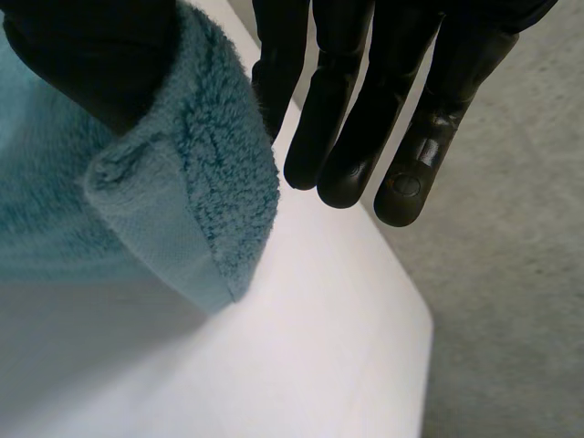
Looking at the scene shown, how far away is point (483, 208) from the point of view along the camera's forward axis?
2.135 ft

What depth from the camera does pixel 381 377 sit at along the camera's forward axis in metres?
0.46

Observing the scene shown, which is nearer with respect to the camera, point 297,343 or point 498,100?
point 297,343

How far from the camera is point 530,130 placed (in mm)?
588

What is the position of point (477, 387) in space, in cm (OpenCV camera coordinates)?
(39.8, 36.1, 75.0)

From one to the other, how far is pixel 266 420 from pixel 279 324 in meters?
0.09

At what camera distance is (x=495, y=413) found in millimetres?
751

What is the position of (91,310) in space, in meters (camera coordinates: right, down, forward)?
(-0.125, 0.060, 0.227)

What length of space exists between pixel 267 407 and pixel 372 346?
0.23 meters

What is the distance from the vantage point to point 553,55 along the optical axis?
0.55 metres

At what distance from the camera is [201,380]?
0.863ft

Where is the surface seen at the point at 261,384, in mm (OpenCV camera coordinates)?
(-23, 144, 305)

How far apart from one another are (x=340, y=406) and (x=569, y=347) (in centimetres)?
54.2

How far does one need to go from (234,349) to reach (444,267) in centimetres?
54.1

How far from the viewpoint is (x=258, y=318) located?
34.0cm

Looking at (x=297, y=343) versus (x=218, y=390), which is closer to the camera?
(x=218, y=390)

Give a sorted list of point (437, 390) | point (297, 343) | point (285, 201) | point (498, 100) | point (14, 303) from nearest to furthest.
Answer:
point (14, 303) < point (297, 343) < point (285, 201) < point (498, 100) < point (437, 390)

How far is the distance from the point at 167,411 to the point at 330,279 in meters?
0.28

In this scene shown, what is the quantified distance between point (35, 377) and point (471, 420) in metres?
0.87

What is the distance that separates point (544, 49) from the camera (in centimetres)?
55.1

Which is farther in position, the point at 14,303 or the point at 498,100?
the point at 498,100

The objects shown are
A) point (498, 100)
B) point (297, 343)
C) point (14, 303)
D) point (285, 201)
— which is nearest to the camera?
point (14, 303)

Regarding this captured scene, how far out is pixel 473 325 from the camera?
2.355 ft
